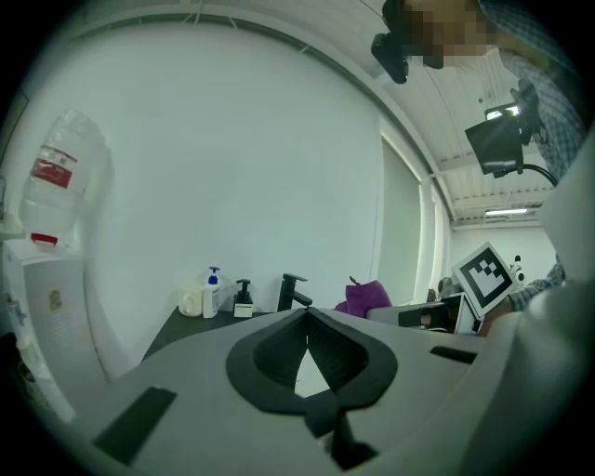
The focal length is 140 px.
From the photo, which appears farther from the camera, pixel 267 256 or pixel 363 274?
pixel 363 274

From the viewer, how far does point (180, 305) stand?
0.358 meters

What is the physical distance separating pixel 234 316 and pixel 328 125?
1.112 meters

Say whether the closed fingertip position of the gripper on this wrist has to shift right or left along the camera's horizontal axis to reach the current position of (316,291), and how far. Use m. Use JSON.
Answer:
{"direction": "right", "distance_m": 0.075}

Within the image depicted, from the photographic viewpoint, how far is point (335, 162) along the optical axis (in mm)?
749

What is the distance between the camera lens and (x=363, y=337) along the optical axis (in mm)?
63

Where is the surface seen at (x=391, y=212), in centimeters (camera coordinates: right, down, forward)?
(94.8, -27.1, 128.9)

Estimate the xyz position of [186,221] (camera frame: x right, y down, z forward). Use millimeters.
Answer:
(-411, -61, 425)

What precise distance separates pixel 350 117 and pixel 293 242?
105.5 cm

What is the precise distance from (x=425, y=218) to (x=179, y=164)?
2.931m

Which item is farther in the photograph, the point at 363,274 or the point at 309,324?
the point at 363,274

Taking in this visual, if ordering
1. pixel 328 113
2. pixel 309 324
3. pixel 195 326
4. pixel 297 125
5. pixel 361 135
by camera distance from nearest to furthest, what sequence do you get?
pixel 309 324 → pixel 195 326 → pixel 297 125 → pixel 328 113 → pixel 361 135

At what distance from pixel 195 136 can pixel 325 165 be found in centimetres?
64.1

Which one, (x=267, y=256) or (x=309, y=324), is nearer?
(x=309, y=324)

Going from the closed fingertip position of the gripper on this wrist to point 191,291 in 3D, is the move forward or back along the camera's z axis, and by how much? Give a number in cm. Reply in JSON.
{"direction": "forward", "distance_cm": 26.0}

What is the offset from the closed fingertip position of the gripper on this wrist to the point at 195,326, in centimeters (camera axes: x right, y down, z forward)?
(-32.7, 21.7, 21.9)

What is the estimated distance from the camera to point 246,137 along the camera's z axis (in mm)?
519

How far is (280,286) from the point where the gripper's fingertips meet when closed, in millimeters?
516

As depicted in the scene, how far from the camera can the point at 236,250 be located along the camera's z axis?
0.513 meters

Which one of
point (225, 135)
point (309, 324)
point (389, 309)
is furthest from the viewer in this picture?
point (225, 135)

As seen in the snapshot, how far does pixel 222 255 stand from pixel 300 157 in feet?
1.884

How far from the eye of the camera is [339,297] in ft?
2.482

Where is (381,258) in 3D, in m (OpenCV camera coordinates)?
(0.748, 0.187, 1.176)

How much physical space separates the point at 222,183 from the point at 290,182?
0.292m

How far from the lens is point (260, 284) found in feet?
1.816

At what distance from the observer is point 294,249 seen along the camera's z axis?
0.626 meters

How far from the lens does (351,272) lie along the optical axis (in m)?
0.800
